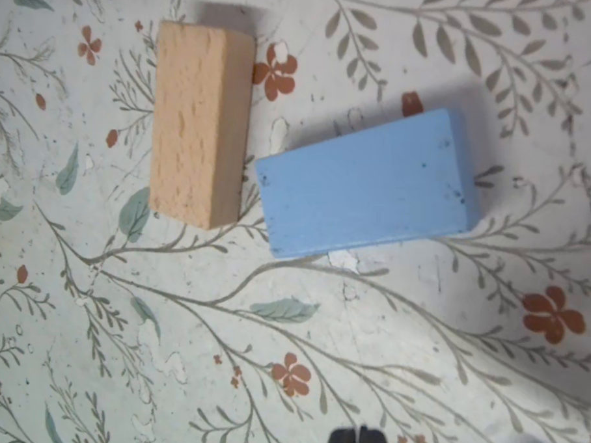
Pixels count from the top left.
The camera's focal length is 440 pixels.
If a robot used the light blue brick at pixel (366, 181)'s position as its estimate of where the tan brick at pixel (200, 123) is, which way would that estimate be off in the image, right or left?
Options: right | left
right
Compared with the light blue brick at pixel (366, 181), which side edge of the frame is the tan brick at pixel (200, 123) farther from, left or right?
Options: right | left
right
